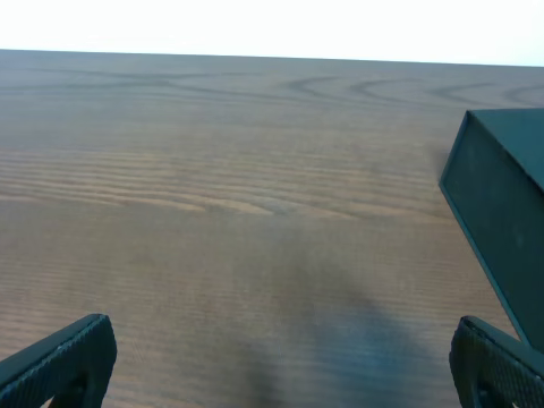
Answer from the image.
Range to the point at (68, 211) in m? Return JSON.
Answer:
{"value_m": 0.331}
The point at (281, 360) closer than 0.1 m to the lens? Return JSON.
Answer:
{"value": false}
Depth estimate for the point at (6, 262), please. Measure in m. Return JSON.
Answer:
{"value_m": 0.290}
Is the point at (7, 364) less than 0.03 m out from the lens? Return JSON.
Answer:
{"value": false}
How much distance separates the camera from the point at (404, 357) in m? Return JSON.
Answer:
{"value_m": 0.230}
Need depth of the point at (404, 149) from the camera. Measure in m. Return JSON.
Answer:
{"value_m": 0.396}
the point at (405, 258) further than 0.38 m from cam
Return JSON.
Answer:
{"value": false}
